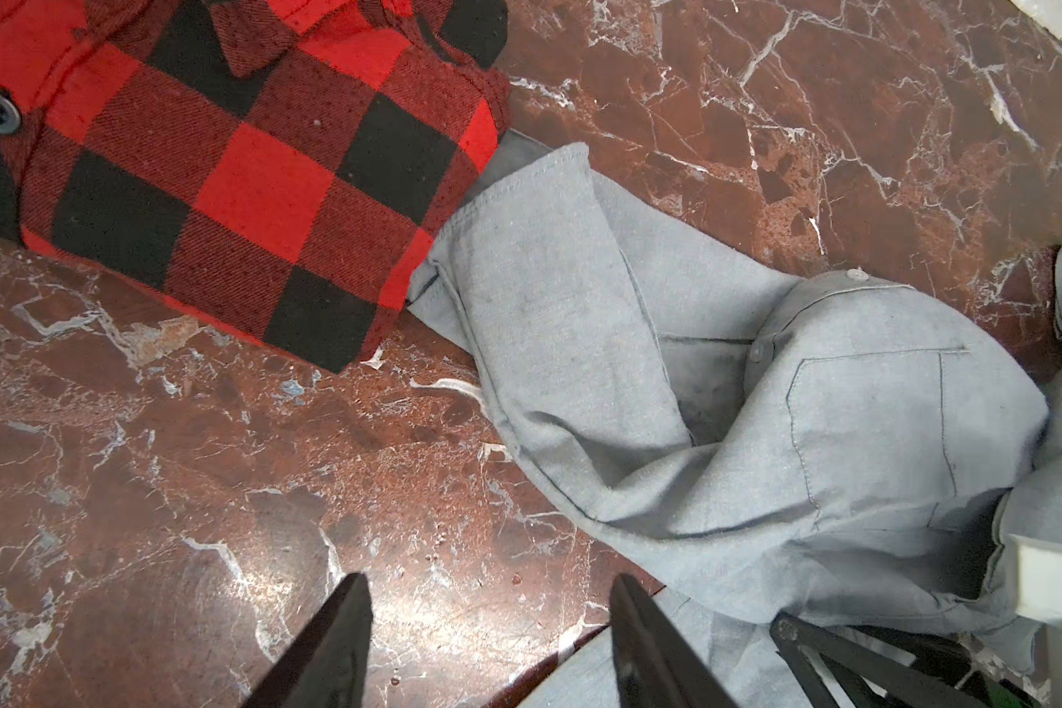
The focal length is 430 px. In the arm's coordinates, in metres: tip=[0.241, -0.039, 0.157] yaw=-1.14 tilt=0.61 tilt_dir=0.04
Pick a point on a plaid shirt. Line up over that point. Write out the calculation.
Plaid shirt: pixel (252, 143)
Spot straight below the gripper: (417, 479)
Error right in the picture ≈ -0.071 m
Error up in the picture ≈ 0.133 m
Picture right, in the arm's axes = (cos(yaw), sin(yaw)) = (cos(-1.14), sin(-1.14)) = (0.418, -0.909)
Picture up, in the arm's axes = (-sin(yaw), cos(yaw)) = (0.909, 0.418)
Move = error right × picture right + error up × picture up = -0.071 × (0.418, -0.909) + 0.133 × (0.909, 0.418) = (0.091, 0.120) m
Goal = tip + move = (0.241, -0.039) + (0.091, 0.120) = (0.332, 0.081) m
Distance to move = √(0.091² + 0.120²) = 0.151 m
Lined up to begin with (within 0.02 m)? 0.151 ≥ 0.02, so no
